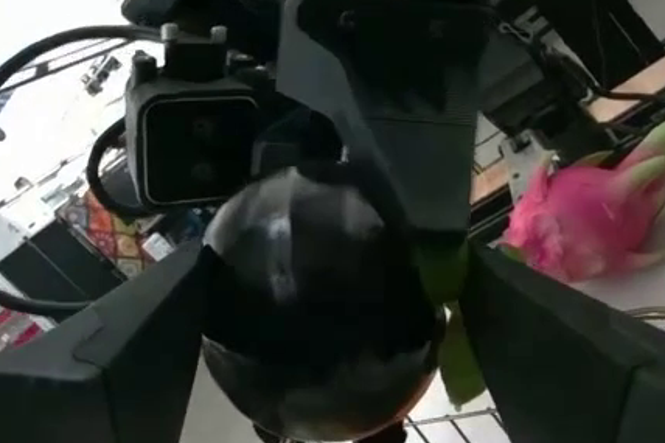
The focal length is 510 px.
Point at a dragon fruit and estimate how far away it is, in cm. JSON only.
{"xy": [586, 212], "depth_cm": 36.6}
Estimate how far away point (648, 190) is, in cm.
37.1
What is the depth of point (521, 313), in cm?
8.1
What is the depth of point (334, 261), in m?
0.093
